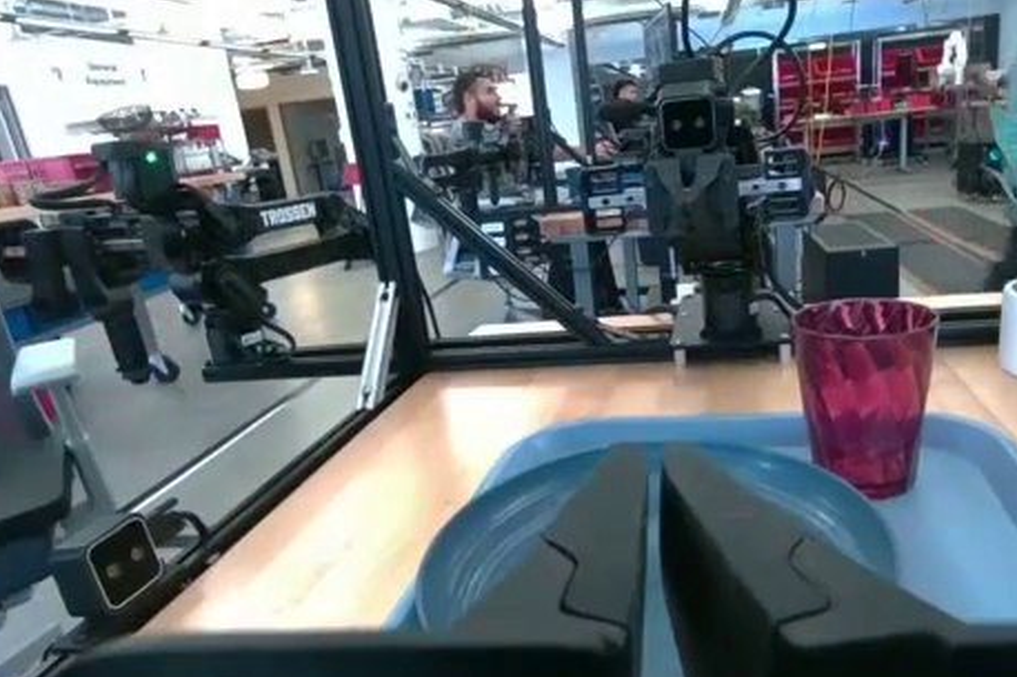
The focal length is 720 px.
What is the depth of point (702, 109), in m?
0.588
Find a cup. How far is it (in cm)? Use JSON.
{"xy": [838, 338], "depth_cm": 43.0}
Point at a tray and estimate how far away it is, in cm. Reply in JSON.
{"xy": [980, 540], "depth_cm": 40.3}
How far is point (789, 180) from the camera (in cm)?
60.4
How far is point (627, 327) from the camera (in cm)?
86.4
